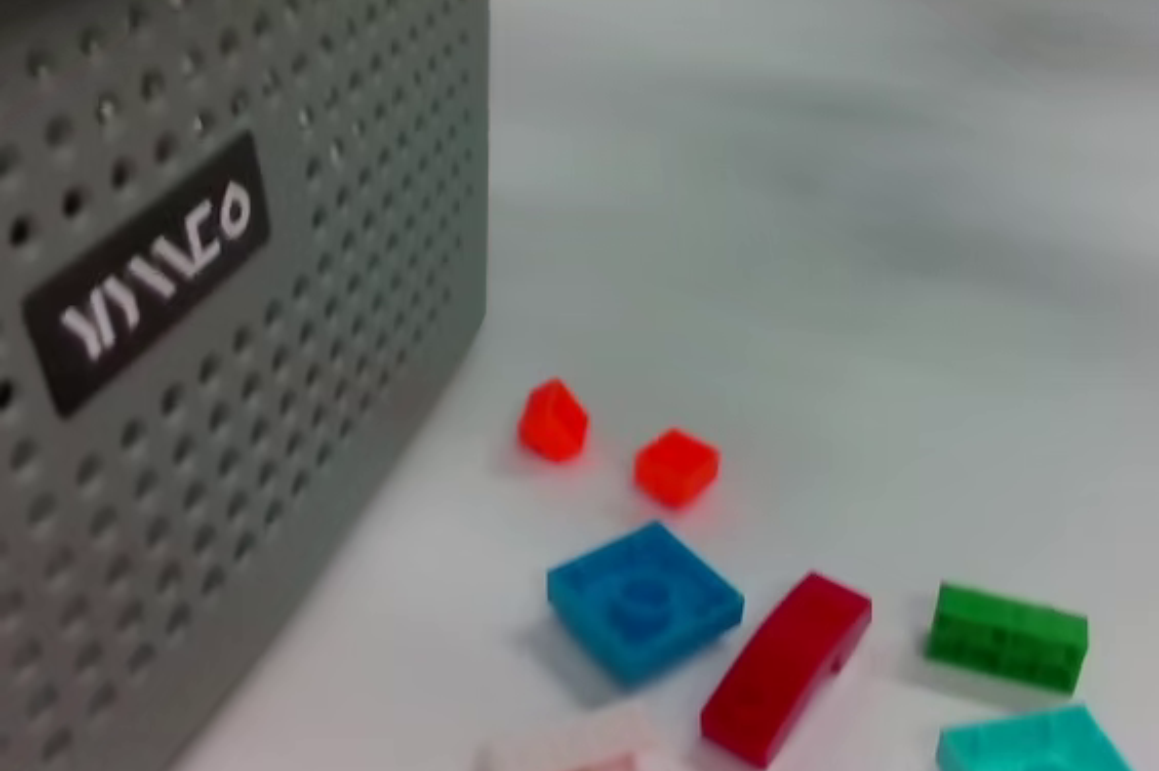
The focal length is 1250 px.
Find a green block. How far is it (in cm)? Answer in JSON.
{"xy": [981, 632], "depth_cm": 26.9}
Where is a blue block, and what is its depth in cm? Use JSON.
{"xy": [641, 601], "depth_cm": 27.9}
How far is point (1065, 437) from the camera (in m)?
0.349
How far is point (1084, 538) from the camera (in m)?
0.314
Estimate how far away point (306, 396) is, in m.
0.250
